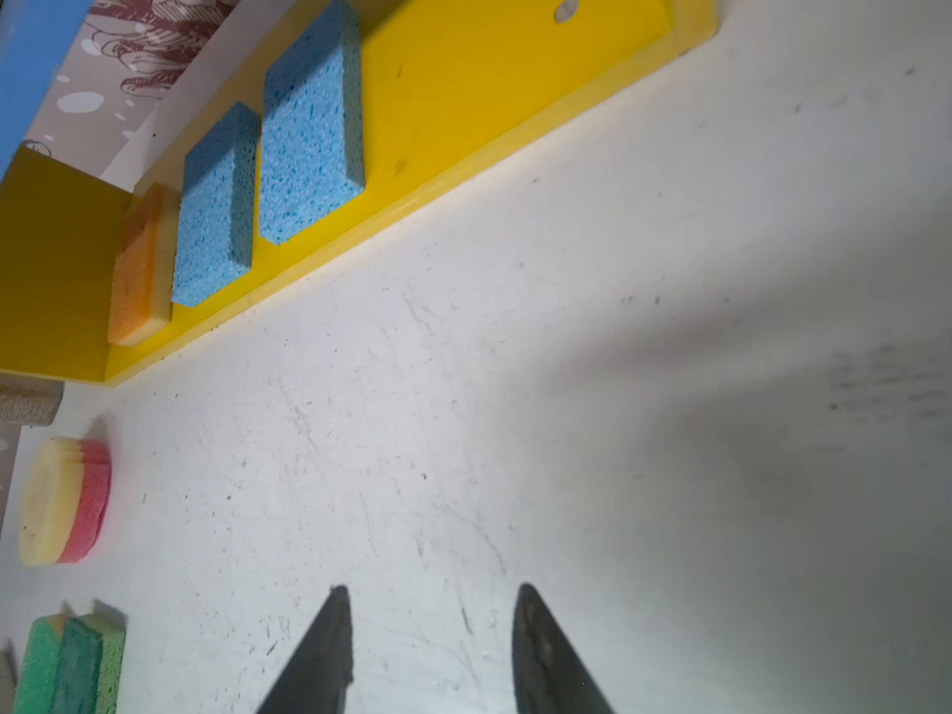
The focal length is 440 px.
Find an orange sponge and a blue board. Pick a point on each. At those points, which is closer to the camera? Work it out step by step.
Orange sponge: at (151, 219), depth ≈ 35.1 cm
Blue board: at (44, 10), depth ≈ 12.1 cm
Compare the depths: 12.1 < 35.1
Closer: blue board
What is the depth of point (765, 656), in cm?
11.2
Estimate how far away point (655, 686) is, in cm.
12.5
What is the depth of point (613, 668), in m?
0.132
